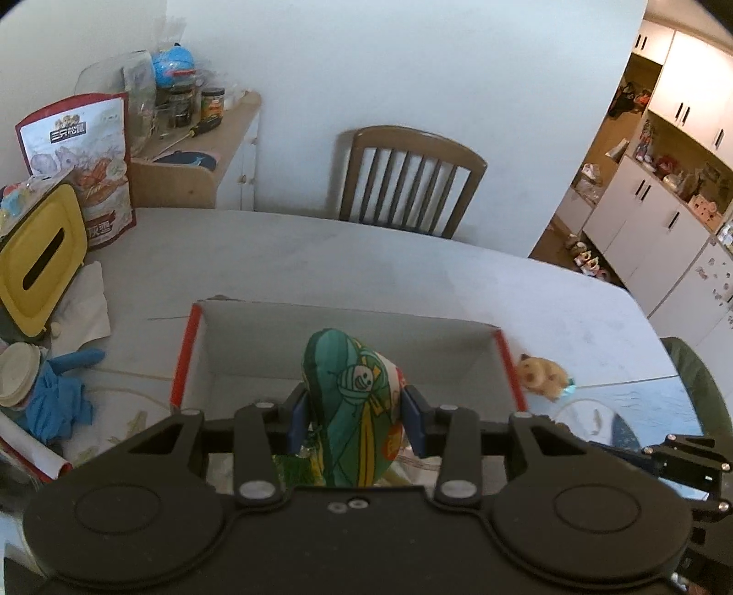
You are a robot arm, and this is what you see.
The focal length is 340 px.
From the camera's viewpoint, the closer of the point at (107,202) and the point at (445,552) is the point at (445,552).
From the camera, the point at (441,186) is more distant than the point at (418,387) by 74.6 cm.
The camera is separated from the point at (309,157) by 107.9 cm.
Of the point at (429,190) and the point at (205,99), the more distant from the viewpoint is the point at (429,190).
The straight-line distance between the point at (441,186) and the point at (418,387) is 93.7 cm.
